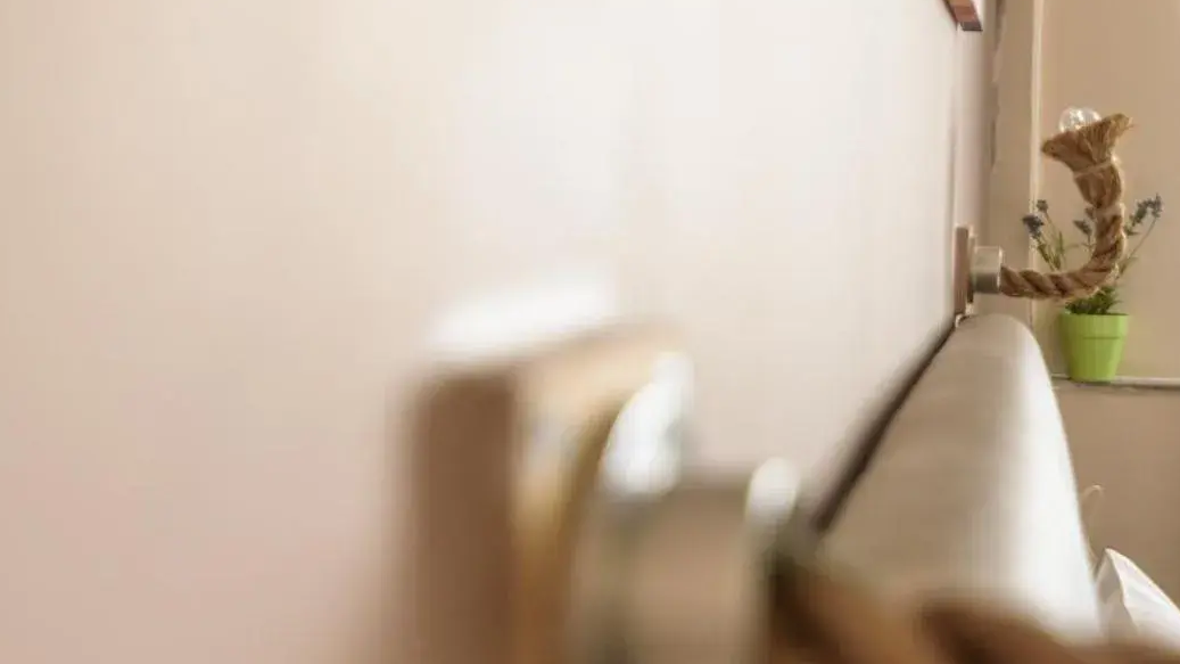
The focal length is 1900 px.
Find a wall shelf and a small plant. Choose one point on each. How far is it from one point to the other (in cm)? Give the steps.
Wall shelf: at (1156, 385), depth ≈ 230.4 cm
Small plant: at (1070, 246), depth ≈ 234.6 cm
Gap across the image ≈ 19.6 cm
Depth gap = 234.6 - 230.4 = 4.2 cm
Distance = √(gap across the image² + depth gap²) = √(19.6² + 4.2²) = 20.0 cm
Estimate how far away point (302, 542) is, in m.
0.644
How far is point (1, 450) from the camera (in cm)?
61.3
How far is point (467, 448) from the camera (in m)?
0.669
